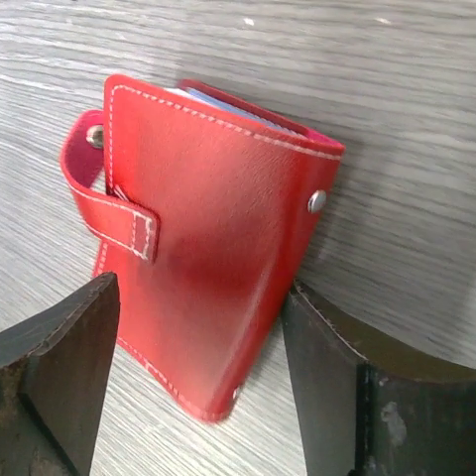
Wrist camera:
the card holder located at (x=203, y=215) range from camera - 135 mm
the card holder located at (x=203, y=215) L-R distance from jaws - right by 2 mm
